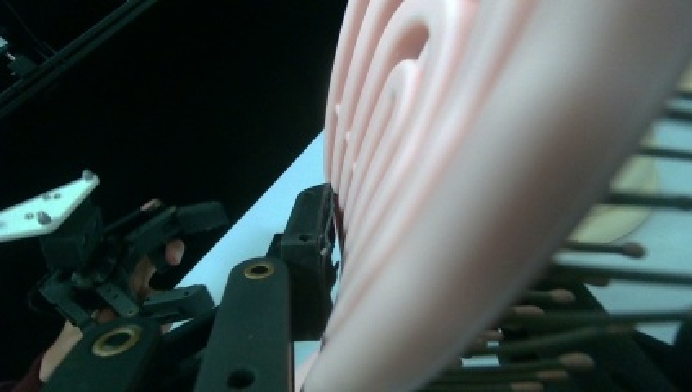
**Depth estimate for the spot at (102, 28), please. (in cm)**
89.2 centimeters

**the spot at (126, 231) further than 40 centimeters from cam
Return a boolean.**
False

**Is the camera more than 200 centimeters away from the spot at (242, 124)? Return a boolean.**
False

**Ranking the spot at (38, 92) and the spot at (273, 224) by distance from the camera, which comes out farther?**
The spot at (38, 92)

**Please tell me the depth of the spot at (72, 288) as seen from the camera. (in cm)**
25.0 centimeters

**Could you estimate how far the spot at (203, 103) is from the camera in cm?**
105.8 centimeters

